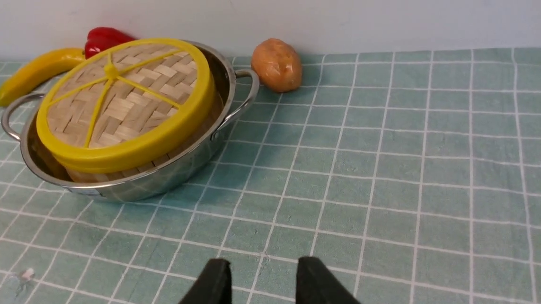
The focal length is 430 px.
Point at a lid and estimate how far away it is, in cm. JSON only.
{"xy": [125, 107], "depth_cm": 49.9}
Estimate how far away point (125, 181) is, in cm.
46.4
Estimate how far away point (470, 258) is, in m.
0.391
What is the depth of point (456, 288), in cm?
37.7
